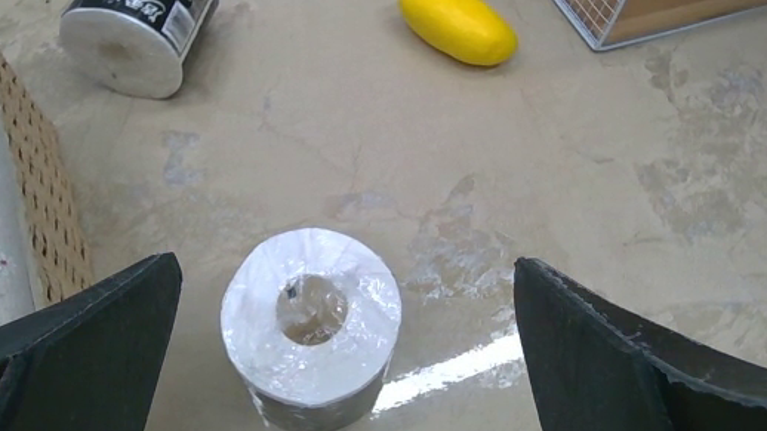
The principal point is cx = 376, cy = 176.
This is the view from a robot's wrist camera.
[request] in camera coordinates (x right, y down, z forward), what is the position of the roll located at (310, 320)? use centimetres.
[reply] -3.6, 7.8, 31.1
